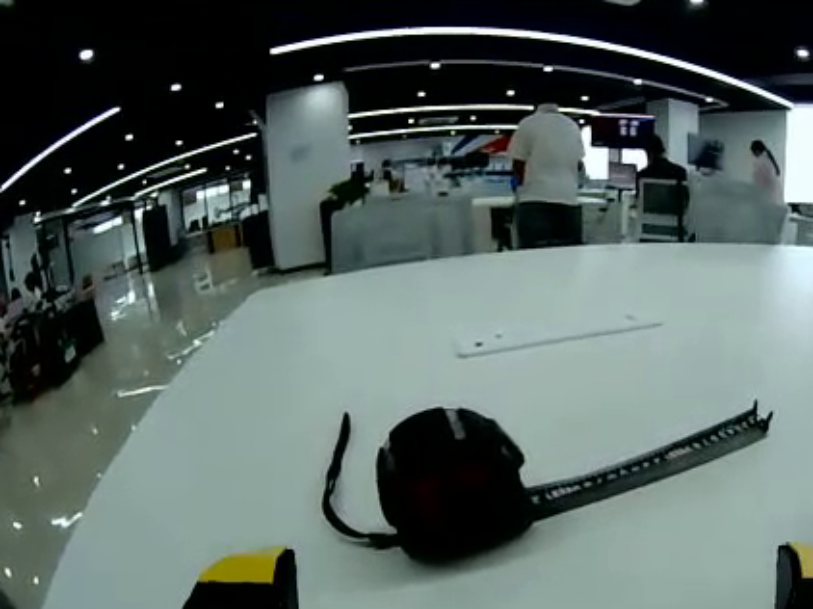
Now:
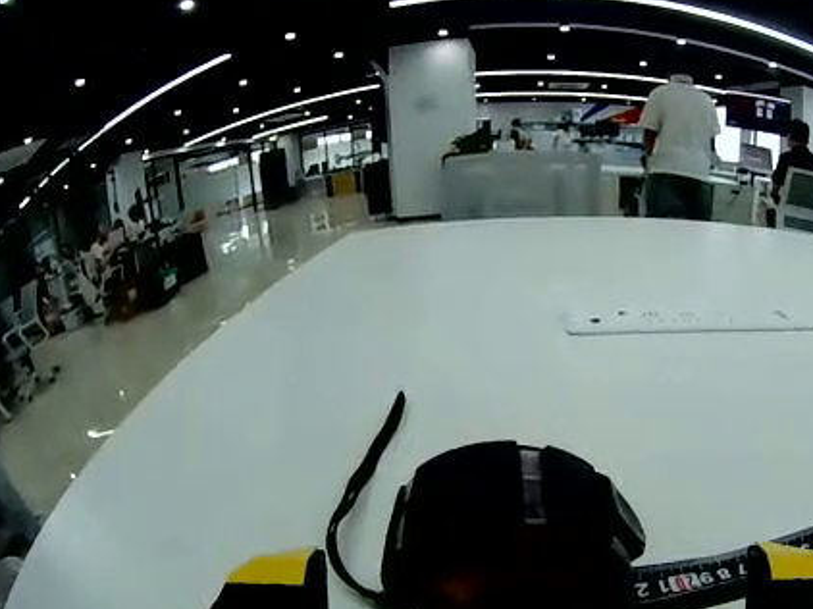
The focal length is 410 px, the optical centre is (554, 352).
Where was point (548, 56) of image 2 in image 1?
[418, 93]
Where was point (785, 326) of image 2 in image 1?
[633, 326]
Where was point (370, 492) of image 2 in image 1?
[343, 480]
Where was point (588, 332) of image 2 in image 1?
[476, 353]
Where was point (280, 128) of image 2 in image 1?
[161, 183]
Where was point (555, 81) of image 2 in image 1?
[425, 117]
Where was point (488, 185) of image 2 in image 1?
[368, 232]
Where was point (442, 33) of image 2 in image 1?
[317, 78]
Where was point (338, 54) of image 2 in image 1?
[218, 104]
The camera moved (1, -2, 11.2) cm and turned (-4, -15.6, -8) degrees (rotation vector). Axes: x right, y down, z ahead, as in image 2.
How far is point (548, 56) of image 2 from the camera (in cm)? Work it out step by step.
Match in image 1: (418, 93)
Lens distortion: too large to triangulate
Depth by eye ≈ 491.3 cm
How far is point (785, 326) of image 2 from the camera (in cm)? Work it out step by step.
Match in image 1: (633, 326)
Lens distortion: too large to triangulate
Depth by eye ≈ 40.7 cm
